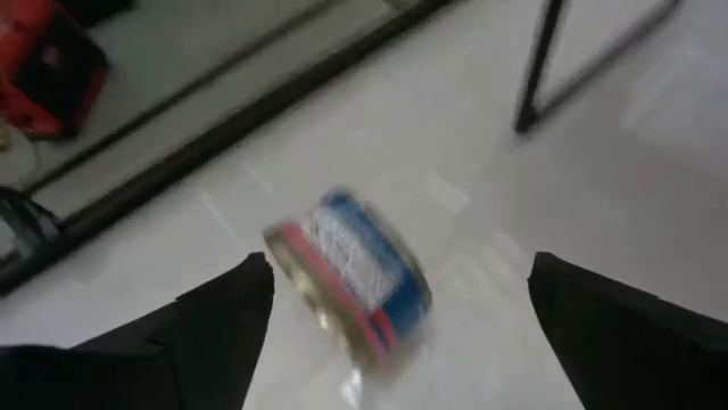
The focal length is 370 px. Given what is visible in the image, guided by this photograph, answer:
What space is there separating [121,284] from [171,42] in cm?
206.1

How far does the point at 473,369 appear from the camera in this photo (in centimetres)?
19.9

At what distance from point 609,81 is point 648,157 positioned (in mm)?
77

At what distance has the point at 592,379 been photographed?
0.263 feet

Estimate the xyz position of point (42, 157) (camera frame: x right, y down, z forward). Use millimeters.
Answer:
(-1423, -223, 1595)

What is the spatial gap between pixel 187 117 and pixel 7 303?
5.003ft

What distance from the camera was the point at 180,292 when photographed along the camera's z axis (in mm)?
242

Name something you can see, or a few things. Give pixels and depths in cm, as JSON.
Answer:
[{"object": "blue-and-red tin", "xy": [350, 277], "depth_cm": 13.7}]

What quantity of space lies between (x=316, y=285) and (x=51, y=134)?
6.502 ft

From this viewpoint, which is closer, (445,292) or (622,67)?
(445,292)

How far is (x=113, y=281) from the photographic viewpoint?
0.251m

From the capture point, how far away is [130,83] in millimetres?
1768

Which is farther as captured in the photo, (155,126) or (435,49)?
(155,126)

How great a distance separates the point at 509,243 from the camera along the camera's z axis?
9.21 inches

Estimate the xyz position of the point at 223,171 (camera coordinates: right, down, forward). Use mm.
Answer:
(-113, -29, 289)

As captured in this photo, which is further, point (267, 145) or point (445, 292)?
point (267, 145)

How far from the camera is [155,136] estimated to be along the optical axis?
5.156ft

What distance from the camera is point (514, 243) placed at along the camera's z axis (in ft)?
0.766
